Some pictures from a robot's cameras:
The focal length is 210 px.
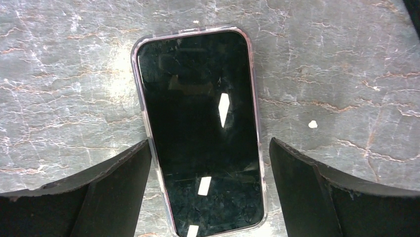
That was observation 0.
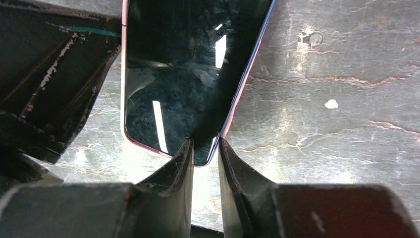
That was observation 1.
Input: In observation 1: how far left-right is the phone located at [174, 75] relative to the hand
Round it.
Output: left by 2 centimeters
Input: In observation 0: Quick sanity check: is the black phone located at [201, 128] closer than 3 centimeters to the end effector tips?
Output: yes
